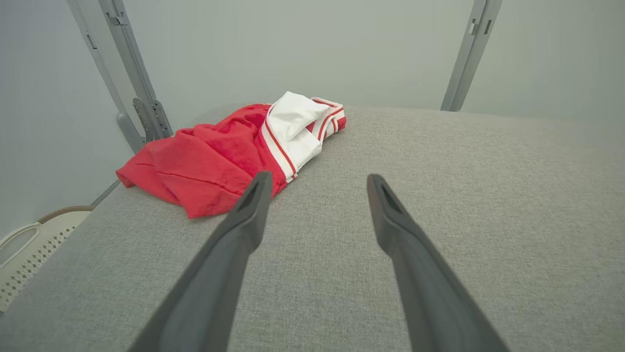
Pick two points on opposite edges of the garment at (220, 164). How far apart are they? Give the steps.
Actual size ≈ 25.8 cm
Edge pixels: (146, 191), (346, 120)
Size in pixels = √((346 - 146)² + (191 - 120)²) = 212 px
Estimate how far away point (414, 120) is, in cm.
38.9
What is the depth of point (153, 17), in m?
0.54
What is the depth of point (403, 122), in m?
0.38
